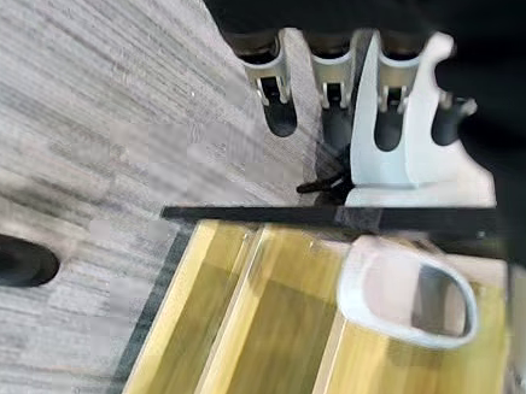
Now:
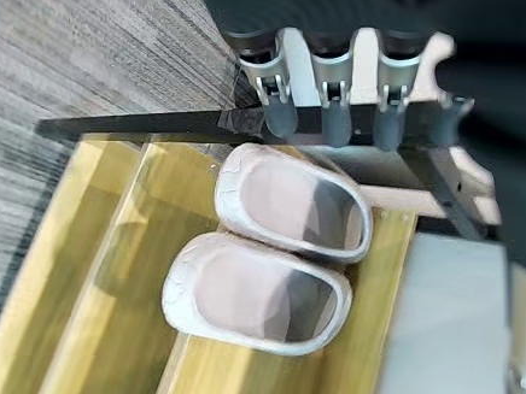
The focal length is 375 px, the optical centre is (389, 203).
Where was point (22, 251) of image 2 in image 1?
[143, 321]
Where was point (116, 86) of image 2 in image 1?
[223, 171]
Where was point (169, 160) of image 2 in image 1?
[279, 244]
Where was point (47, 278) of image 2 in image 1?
[167, 348]
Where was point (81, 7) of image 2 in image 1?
[198, 110]
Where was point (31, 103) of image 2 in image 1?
[159, 192]
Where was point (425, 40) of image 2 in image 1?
on the gripper
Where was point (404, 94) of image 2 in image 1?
on the gripper
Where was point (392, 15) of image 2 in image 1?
on the gripper
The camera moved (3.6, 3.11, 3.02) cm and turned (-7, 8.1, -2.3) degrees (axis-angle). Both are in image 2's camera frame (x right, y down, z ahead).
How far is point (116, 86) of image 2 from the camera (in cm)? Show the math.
Match in image 1: (223, 171)
Lens distortion: small
With the camera's turn undone = (223, 171) rotated by (7, -8.1, 2.3) degrees = (153, 111)
Disparity in x = 153 - 116 = 37 px
Pixels from centre = 153 - 389 = -236 px
Depth = (focal length * move right - pixels from centre * move ahead) / disparity = (375 * 3.6 - (-236) * 3.02) / 37 = (1350 - (-712.72)) / 37 = 2062.72 / 37 = 55.7 cm
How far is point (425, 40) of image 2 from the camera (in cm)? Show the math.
Match in image 1: it moves with the camera, so can't triangulate
Depth by eye ~ 10.5 cm
